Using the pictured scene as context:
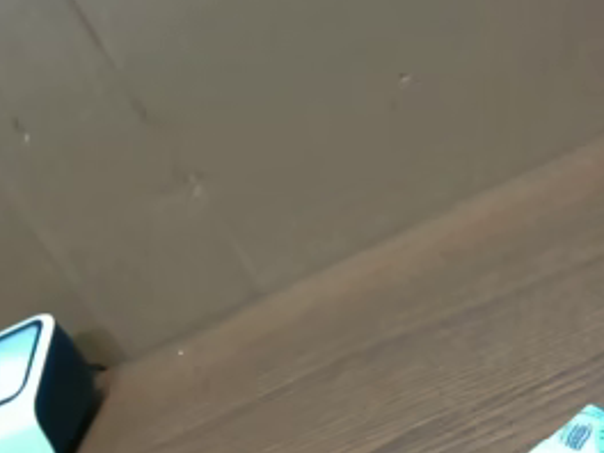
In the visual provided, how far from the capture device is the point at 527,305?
1.465ft

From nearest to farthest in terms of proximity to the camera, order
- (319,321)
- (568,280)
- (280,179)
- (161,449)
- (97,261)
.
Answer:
(568,280), (161,449), (319,321), (280,179), (97,261)

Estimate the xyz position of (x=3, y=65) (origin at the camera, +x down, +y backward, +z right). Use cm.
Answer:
(-12.8, -59.1, -23.8)

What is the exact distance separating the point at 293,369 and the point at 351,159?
0.18 metres

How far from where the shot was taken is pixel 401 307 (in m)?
0.52

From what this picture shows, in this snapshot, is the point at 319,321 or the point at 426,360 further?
the point at 319,321

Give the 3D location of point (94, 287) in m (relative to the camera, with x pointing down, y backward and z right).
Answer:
(0.056, -0.669, -0.188)

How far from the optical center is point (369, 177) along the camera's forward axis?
614 millimetres

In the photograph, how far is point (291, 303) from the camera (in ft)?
2.02

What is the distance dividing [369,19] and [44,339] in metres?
0.36

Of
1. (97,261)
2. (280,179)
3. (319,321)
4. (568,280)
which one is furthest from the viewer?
(97,261)

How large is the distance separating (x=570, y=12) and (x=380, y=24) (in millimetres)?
139

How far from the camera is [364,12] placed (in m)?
0.56

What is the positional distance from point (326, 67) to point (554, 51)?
17.2 centimetres

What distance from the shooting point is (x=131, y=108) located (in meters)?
0.60

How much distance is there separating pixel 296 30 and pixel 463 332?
0.26 meters

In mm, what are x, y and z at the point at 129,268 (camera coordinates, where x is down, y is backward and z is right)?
(38, -659, -154)

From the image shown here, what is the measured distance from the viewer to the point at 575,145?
1.951ft

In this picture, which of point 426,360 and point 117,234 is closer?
point 426,360

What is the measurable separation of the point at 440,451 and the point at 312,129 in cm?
30.3

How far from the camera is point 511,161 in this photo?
60.2 centimetres

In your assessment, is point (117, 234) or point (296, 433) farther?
point (117, 234)

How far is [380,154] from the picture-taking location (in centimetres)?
60.6
